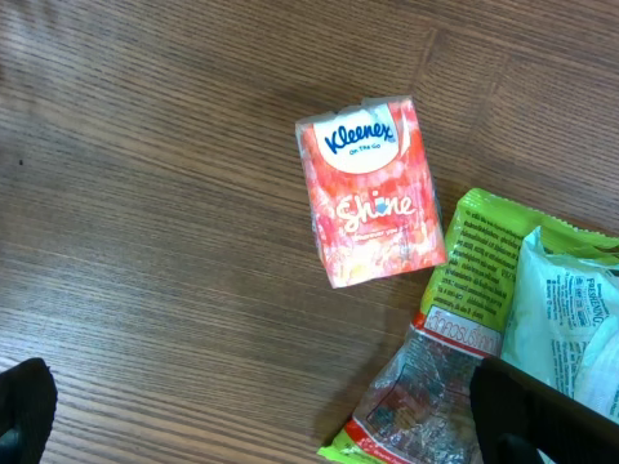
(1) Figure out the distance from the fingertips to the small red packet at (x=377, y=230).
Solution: 104 mm.
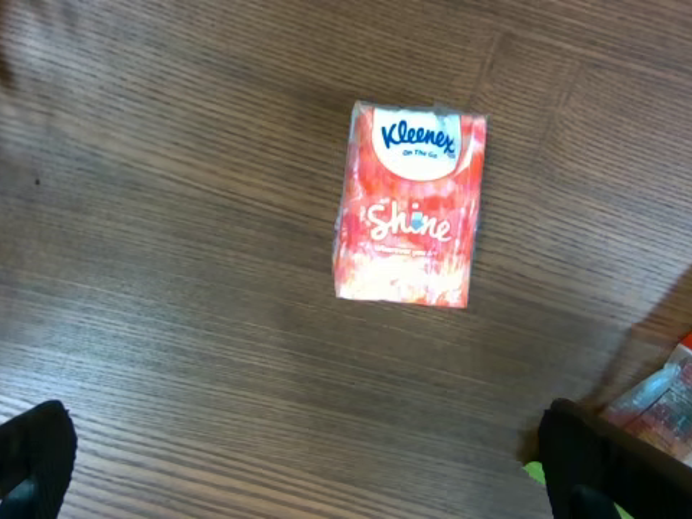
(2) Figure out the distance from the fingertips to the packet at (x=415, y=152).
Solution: 112 mm.
